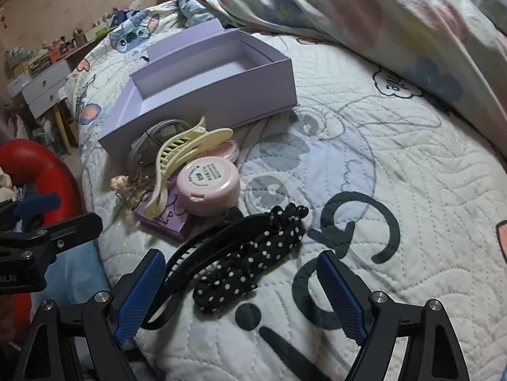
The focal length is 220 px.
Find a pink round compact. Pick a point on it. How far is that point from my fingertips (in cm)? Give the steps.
Where the fingertips would meet: at (243, 250), depth ~ 12.9 cm
Pink round compact: at (207, 183), depth ~ 15.7 cm
Ahead = object depth - fingertip depth = 15.7 - 12.9 = 2.8 cm
Right of the fingertips ~ -2.6 cm
Down from the fingertips ~ -4.2 cm
Distance = sqrt(ahead**2 + right**2 + down**2) = sqrt(2.8**2 + (-2.6)**2 + (-4.2)**2) = 5.7 cm
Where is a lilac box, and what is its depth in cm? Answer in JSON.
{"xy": [228, 77], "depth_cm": 18.6}
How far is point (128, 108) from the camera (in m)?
0.29
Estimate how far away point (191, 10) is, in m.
0.60
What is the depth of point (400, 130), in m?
0.19
